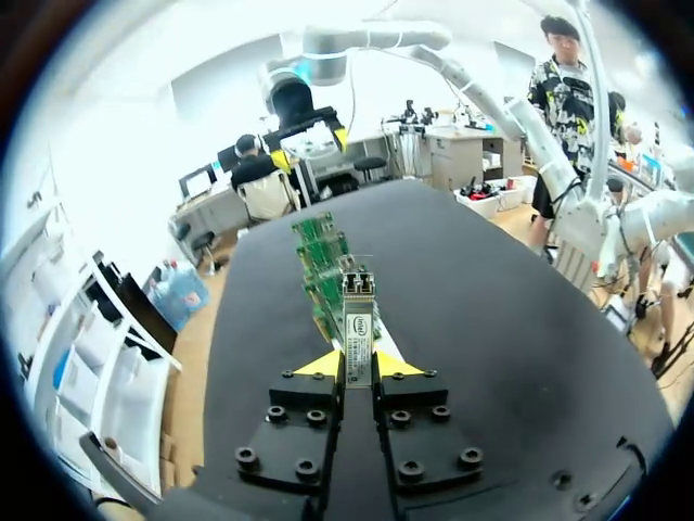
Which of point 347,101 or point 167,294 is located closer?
point 167,294

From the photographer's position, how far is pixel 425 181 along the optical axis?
9.233 ft

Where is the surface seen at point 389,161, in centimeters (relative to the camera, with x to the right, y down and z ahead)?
(40.8, -132.5, 267.0)

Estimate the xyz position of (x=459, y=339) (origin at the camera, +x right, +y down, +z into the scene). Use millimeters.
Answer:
(143, 104, 287)

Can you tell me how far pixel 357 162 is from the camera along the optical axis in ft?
6.837

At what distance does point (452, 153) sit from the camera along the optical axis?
171.2 cm

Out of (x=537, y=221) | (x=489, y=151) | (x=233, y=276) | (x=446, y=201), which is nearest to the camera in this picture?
(x=233, y=276)

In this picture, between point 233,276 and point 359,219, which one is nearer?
point 233,276

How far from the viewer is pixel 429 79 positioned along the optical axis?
2.411 m

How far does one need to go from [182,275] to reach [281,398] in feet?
6.754

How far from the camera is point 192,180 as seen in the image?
7.472 feet

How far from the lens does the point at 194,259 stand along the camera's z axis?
2.387 m

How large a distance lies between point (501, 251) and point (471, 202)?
1.577m

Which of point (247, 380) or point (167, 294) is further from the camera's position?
point (167, 294)

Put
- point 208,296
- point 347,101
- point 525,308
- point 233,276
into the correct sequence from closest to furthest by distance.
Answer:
point 525,308 → point 233,276 → point 208,296 → point 347,101

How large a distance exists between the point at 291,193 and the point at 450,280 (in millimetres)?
1901

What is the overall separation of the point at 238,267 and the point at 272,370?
0.366 meters

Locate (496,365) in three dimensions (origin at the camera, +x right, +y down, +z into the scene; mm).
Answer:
(181, 131, 238)

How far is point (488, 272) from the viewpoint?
1.215 ft

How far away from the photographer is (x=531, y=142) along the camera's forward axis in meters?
0.502

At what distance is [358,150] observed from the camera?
272.3 cm

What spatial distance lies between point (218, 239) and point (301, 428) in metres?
3.434

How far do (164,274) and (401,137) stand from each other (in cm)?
308.4
